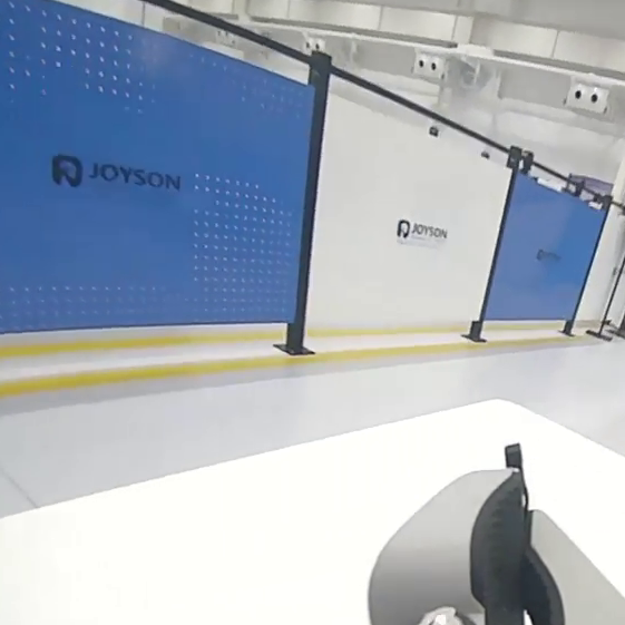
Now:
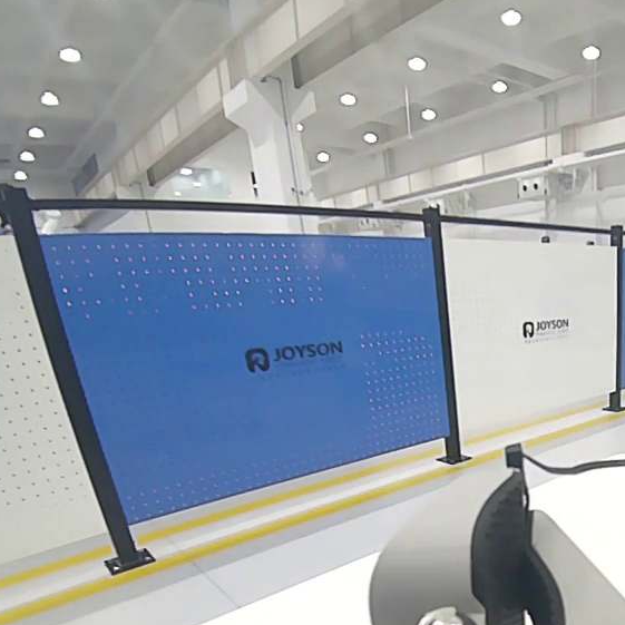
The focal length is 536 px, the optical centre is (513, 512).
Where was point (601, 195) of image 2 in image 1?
[500, 103]
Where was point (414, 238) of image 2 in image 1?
[286, 78]
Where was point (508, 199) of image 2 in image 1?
[400, 69]
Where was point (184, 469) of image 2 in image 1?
out of view
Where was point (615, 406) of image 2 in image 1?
[475, 335]
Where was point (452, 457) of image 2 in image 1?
[293, 347]
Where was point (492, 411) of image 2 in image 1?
[346, 307]
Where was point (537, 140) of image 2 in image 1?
[446, 16]
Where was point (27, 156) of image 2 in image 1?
out of view
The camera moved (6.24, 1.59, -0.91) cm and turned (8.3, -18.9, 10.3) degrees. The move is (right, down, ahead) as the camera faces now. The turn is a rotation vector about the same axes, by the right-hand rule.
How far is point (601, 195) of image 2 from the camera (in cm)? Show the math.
Same point in image 1: (500, 103)
Lens distortion: too large to triangulate
Depth by eye ≈ 550.2 cm
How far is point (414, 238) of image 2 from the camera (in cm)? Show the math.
Same point in image 1: (286, 78)
Lens distortion: too large to triangulate
Depth by eye ≈ 222.2 cm
